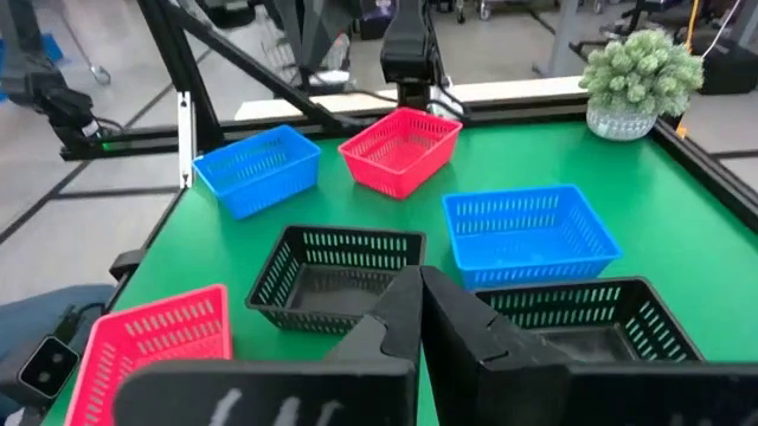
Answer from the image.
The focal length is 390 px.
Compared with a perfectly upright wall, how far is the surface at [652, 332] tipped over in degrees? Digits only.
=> 10
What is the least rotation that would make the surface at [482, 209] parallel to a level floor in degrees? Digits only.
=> 80
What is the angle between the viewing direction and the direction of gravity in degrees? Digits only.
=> 50
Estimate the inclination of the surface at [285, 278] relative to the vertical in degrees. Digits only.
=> 12
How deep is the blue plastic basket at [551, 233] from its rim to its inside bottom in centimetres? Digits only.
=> 5.3
